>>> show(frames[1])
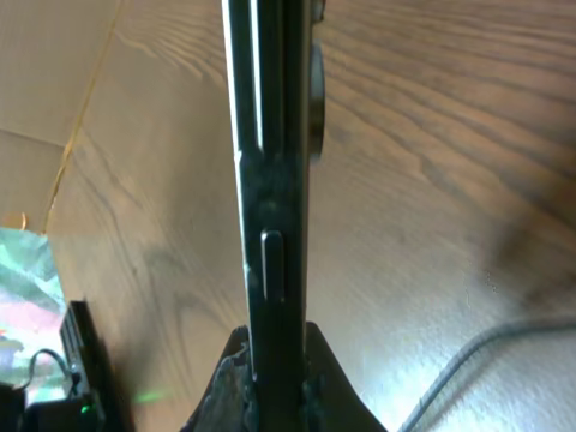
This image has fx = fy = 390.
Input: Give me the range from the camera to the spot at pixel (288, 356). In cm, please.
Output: 7.0
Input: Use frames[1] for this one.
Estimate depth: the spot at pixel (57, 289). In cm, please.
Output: 95.1
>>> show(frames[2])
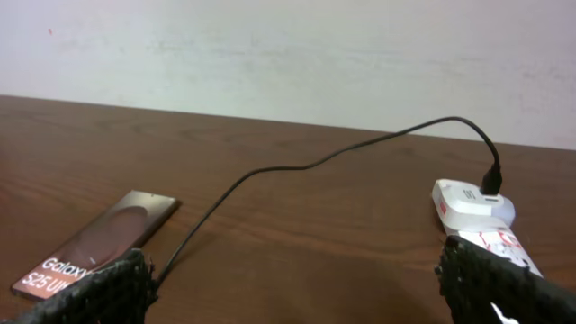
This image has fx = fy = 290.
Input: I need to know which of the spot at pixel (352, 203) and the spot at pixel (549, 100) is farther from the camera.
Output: spot at pixel (549, 100)
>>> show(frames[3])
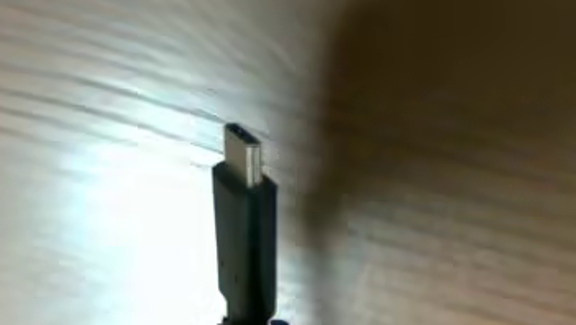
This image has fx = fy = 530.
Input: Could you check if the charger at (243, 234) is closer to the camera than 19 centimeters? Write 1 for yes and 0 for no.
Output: 1
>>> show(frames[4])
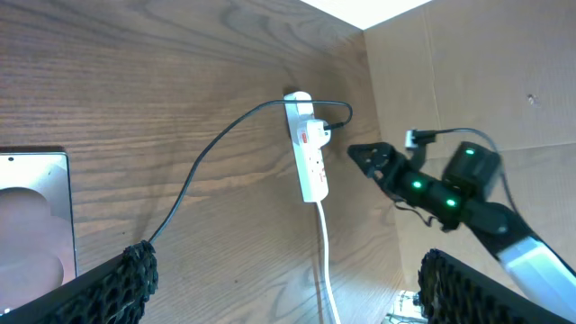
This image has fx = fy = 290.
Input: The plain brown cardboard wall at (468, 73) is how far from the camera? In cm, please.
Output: 72.7
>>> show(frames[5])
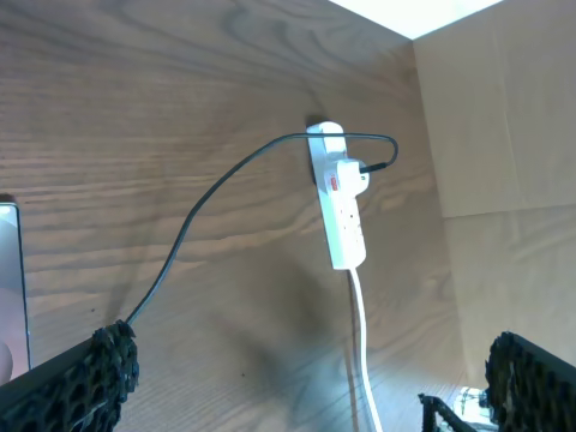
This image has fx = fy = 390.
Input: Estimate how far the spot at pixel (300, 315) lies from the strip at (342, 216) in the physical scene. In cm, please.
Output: 14.6
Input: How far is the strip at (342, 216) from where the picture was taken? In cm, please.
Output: 54.0
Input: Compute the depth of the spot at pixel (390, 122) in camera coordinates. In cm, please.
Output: 73.4
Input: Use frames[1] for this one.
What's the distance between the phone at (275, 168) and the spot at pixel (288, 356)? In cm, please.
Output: 3.5
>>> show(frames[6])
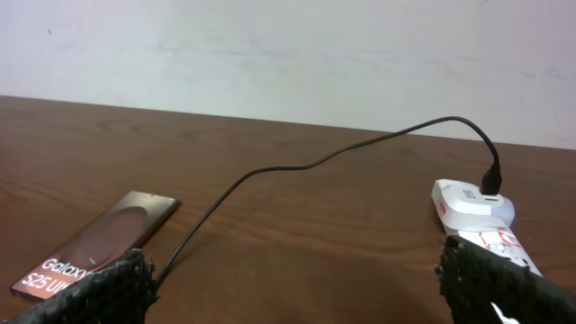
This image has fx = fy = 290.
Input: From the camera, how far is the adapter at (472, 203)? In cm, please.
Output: 30.7
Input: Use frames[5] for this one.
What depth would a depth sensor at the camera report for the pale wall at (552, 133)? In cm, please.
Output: 70.2
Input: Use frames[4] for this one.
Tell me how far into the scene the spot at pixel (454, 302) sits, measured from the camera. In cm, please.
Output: 7.9
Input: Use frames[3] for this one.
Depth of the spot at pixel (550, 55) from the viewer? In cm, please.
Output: 9.6
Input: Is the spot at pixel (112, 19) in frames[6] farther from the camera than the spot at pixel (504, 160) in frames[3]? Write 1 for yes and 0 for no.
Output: 1
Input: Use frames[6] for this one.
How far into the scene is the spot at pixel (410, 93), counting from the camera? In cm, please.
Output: 53.0
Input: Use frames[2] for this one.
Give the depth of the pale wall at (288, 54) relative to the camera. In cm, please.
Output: 54.8
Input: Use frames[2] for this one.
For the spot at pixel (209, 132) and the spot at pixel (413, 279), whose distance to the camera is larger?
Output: spot at pixel (209, 132)
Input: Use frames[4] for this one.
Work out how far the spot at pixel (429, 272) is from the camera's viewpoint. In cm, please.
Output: 9.0
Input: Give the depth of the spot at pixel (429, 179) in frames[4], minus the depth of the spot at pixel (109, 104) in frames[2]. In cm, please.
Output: -22.6
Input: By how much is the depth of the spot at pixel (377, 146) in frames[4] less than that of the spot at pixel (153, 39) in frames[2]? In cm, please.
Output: 8.9
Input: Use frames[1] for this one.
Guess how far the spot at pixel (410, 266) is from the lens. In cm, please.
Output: 22.8
